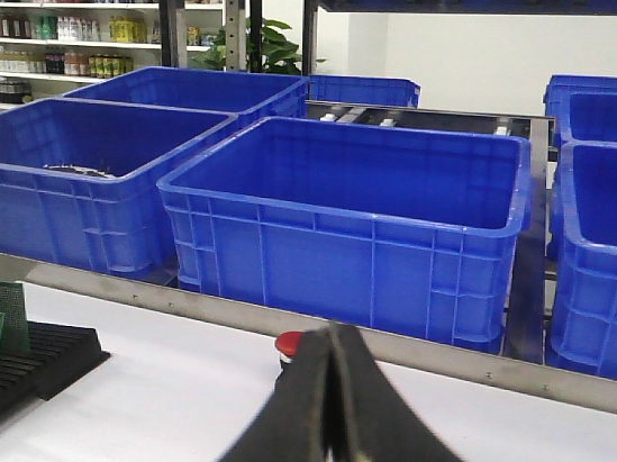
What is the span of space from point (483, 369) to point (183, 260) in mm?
387

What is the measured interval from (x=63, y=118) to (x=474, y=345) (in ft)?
2.91

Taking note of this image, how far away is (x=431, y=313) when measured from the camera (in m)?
0.61

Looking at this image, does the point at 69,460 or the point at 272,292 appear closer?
the point at 69,460

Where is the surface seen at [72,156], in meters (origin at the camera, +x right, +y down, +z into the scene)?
(-0.470, -0.148, 1.118)

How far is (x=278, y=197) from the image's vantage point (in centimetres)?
95.8

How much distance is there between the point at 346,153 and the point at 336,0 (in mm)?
1778

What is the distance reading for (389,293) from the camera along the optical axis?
624 mm

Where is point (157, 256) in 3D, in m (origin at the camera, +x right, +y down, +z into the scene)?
(-0.215, 0.037, 0.798)

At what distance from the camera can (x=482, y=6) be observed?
223.0cm

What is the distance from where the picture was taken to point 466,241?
55.6 centimetres

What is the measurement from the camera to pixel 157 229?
2.571 ft

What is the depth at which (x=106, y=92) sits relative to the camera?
1239mm

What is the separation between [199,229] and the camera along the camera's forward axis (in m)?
0.68

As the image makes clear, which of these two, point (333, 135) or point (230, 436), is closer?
point (230, 436)

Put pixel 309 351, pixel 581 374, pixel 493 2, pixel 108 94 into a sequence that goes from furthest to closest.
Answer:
pixel 493 2, pixel 108 94, pixel 581 374, pixel 309 351

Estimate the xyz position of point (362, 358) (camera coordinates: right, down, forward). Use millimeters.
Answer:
(10, 22, 98)

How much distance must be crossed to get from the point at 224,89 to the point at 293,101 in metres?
0.23

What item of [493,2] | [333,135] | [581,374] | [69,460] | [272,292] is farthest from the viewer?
[493,2]

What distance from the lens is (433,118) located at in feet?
4.88

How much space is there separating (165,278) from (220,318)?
0.10 meters

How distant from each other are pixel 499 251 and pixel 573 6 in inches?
77.72

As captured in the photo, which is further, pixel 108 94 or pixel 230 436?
pixel 108 94
